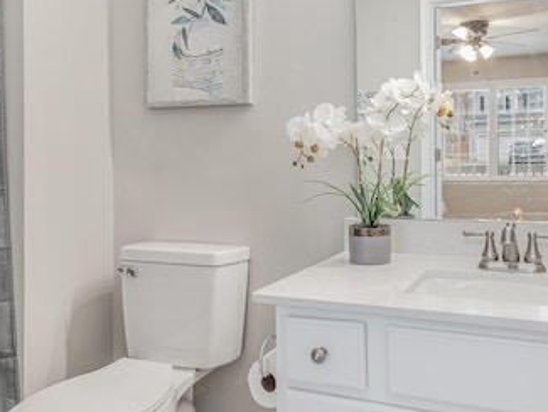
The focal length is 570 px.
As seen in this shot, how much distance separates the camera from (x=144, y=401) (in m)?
1.66

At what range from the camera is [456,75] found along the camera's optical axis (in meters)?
1.63

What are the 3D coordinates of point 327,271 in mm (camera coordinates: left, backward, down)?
(-148, -1548, 171)

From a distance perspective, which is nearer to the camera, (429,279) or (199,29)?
(429,279)

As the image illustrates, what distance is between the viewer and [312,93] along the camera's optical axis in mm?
1847

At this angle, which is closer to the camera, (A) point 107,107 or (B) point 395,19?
(B) point 395,19

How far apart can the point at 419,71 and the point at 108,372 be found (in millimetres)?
1322

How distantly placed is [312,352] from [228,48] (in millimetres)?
1117

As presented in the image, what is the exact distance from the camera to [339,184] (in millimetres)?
1825

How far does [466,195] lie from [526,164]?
0.19m

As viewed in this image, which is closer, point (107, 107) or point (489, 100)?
point (489, 100)

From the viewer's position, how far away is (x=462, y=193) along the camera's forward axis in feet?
5.44

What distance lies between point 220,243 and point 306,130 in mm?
650

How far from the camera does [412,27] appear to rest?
5.50 feet

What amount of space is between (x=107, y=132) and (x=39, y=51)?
398mm

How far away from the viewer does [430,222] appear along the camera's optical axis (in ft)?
5.56

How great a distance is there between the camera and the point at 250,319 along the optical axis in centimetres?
201

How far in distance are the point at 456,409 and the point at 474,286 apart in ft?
1.26

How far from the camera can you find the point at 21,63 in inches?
75.0

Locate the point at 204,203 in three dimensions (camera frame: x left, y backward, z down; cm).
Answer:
(24, -207, -1)

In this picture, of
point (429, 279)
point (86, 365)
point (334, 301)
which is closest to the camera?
point (334, 301)

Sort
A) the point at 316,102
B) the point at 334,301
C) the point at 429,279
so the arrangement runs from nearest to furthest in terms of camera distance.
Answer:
the point at 334,301
the point at 429,279
the point at 316,102

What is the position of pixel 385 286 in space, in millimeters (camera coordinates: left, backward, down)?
(-266, -1357, 188)
